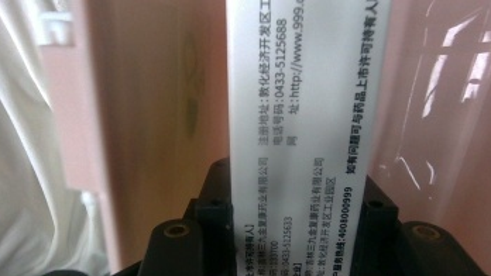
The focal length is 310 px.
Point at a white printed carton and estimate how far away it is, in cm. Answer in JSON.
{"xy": [299, 141], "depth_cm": 6.7}
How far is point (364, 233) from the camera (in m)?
0.077
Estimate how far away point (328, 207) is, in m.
0.073
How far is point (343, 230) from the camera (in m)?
0.075
